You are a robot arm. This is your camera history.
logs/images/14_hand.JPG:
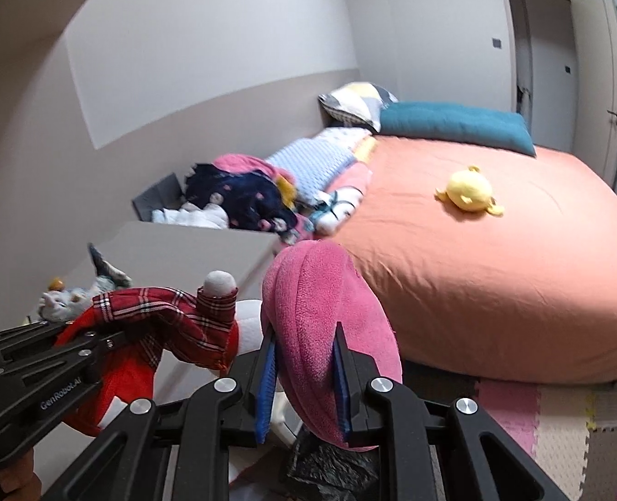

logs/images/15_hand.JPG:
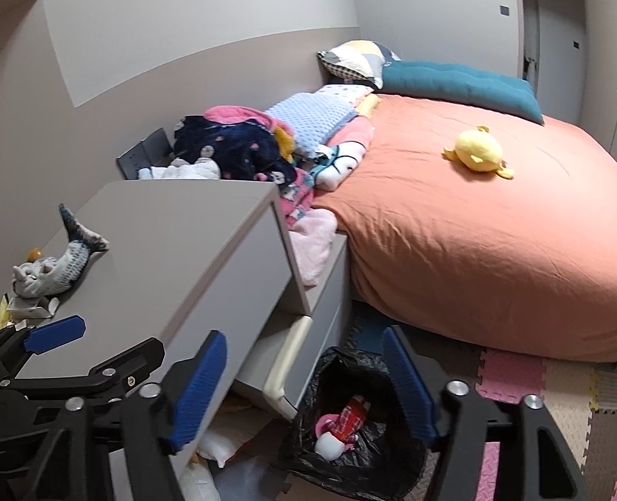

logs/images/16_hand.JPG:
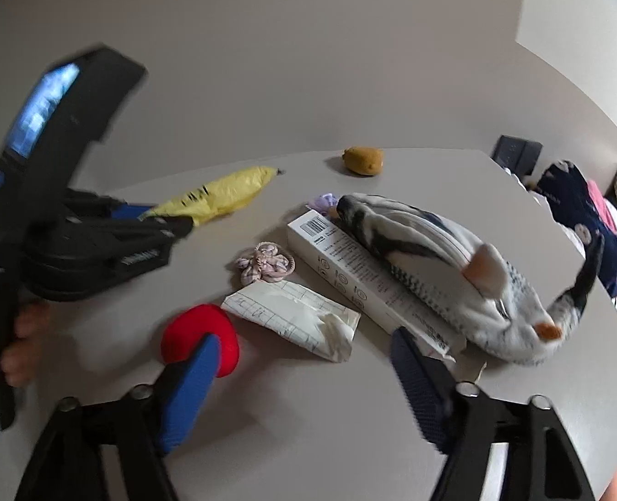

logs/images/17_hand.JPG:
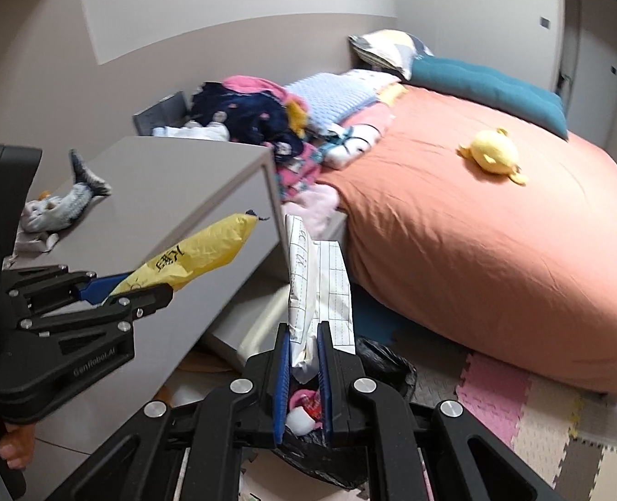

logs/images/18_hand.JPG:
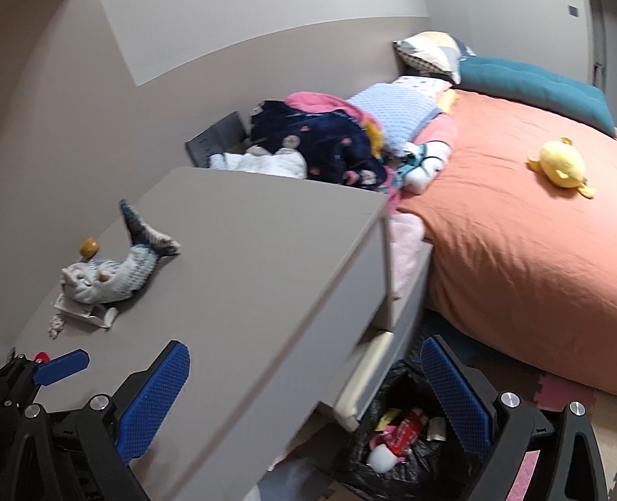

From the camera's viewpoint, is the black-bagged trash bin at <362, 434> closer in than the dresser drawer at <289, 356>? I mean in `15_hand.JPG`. No
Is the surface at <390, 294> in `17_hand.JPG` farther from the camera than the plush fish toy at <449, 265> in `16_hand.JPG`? Yes
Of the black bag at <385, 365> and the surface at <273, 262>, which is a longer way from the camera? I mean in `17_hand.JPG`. black bag at <385, 365>
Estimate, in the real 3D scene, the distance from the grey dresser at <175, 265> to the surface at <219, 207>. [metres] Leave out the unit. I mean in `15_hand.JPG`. 0.101
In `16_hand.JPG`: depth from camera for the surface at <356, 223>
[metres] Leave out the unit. 0.187
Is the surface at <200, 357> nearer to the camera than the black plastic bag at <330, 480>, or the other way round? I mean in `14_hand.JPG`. surface at <200, 357>
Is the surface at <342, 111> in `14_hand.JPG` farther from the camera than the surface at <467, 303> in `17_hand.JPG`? Yes
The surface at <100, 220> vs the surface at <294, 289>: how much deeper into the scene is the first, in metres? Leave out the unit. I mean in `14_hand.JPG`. 0.455
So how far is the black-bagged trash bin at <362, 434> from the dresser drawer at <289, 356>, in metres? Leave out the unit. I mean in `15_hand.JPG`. 0.426
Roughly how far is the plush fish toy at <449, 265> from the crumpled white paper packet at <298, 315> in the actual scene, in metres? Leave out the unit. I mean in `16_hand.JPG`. 0.086
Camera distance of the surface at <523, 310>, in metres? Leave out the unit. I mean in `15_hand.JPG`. 0.630
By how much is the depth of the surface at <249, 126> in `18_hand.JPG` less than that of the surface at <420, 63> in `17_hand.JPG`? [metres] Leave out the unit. 0.666
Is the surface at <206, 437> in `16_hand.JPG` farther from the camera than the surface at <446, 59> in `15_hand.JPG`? No
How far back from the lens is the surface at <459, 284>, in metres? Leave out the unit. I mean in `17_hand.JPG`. 0.676
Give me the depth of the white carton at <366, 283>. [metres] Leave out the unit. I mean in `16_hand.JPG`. 0.172
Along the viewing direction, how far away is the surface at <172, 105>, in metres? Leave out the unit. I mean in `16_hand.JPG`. 0.236
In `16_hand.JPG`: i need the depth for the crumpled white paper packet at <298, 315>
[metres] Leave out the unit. 0.149
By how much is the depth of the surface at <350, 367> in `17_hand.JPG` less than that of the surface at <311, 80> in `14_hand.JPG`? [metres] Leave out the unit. 1.414
